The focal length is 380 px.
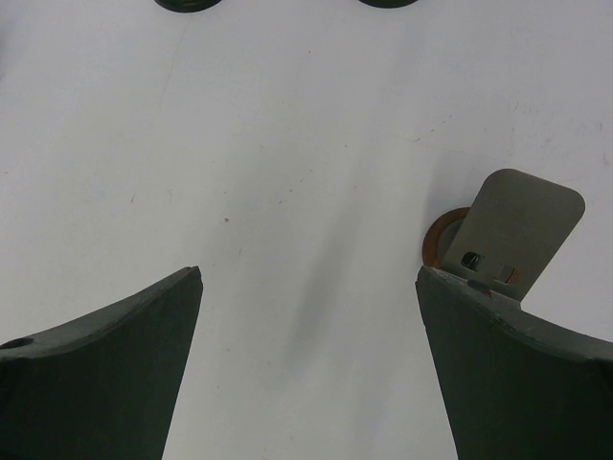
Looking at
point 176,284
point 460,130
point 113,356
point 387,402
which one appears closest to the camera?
point 113,356

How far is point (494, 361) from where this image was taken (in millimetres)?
86

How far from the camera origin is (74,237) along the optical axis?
1.257 feet

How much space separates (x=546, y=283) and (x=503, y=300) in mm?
89

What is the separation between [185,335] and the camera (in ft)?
0.43

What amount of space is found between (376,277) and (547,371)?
289mm

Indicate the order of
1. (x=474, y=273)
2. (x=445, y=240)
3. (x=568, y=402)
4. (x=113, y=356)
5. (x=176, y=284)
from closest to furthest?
1. (x=568, y=402)
2. (x=113, y=356)
3. (x=176, y=284)
4. (x=474, y=273)
5. (x=445, y=240)

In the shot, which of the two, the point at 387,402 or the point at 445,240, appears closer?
the point at 387,402

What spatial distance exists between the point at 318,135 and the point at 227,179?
0.11 m

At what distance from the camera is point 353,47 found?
0.43 metres

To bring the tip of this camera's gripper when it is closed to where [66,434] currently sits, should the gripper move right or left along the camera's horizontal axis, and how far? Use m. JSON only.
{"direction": "left", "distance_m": 0.046}

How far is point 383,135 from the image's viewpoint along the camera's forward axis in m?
0.39

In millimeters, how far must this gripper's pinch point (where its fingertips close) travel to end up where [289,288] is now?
211

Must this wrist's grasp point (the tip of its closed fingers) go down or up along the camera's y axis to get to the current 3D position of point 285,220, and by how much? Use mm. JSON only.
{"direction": "up", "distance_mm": 28}

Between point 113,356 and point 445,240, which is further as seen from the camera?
point 445,240

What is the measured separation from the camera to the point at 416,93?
405 mm

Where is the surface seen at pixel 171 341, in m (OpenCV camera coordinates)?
(-0.045, 0.035, 0.120)

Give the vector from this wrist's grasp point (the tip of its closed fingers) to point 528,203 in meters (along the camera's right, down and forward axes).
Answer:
(0.151, -0.037, 0.106)

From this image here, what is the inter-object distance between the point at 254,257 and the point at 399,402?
18.7cm

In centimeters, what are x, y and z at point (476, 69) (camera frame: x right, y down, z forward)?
(18.3, -18.0, 40.9)

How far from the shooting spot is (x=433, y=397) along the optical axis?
32.4cm

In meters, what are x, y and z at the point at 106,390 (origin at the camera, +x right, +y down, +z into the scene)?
(-0.046, 0.036, 0.083)

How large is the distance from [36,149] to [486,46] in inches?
20.34

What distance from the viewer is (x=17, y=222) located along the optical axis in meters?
0.39

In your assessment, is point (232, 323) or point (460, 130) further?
point (460, 130)

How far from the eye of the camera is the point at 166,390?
0.12 meters

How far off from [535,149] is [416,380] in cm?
26.1
